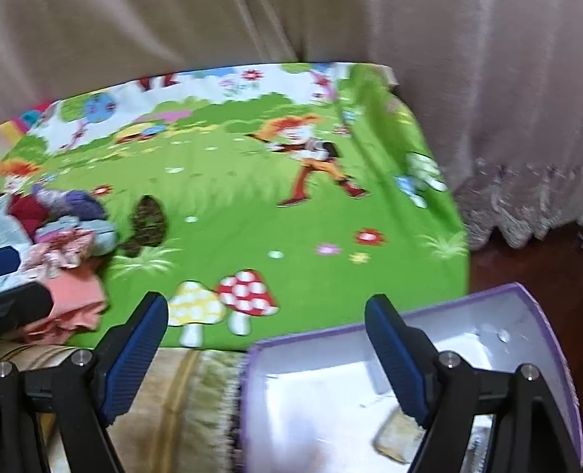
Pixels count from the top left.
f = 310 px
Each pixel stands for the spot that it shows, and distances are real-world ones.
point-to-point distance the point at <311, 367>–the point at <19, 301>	11.5 inches
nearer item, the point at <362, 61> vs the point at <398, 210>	the point at <398, 210>
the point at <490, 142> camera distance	27.0 inches
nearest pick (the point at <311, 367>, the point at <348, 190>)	the point at <311, 367>
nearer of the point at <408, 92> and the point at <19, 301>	the point at <19, 301>
